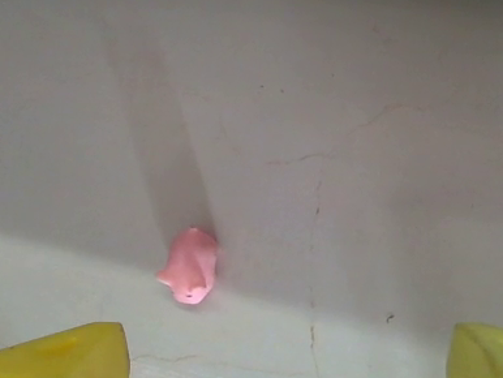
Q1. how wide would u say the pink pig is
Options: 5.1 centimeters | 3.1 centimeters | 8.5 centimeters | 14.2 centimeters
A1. 3.1 centimeters

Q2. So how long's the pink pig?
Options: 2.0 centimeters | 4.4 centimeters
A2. 4.4 centimeters

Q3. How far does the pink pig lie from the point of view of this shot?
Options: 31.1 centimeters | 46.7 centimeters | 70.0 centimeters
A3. 31.1 centimeters

